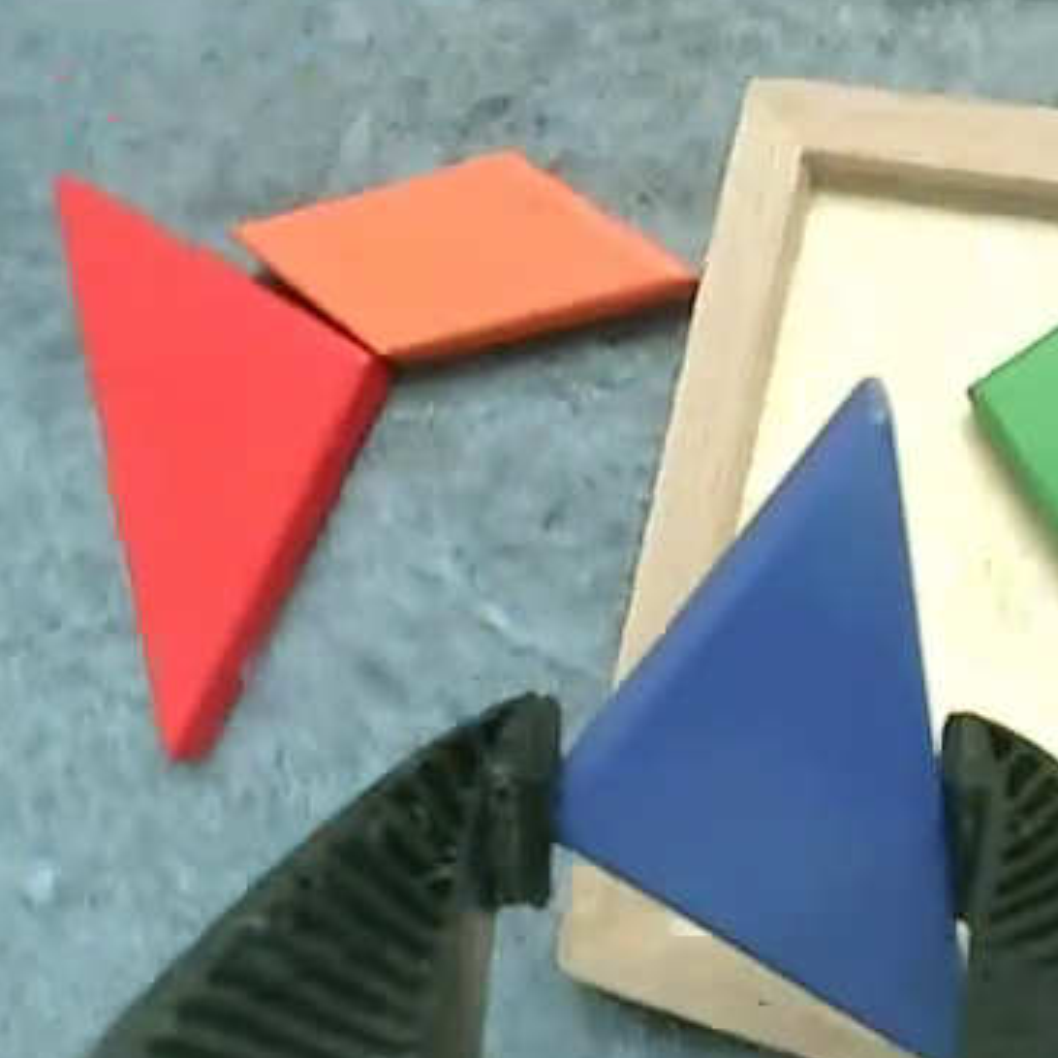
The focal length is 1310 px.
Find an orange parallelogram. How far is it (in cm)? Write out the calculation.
Location: (460, 254)
Edge pixels: (443, 168), (491, 348)
Apparent size = √((491 − 443)² + (348 − 168)²) = 186 px
True size ≈ 2.8 cm
Distance from the camera = focal length × true size ÷ apparent size = 1310 × 2.8 ÷ 186 = 19.7 cm
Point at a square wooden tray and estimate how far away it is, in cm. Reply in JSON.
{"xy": [713, 405], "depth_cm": 17.8}
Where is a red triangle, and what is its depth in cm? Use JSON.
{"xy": [216, 451], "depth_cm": 19.9}
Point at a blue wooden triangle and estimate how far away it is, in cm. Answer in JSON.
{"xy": [771, 728], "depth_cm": 11.2}
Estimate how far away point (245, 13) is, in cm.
21.6
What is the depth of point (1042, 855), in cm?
10.5
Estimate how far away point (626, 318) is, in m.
0.19
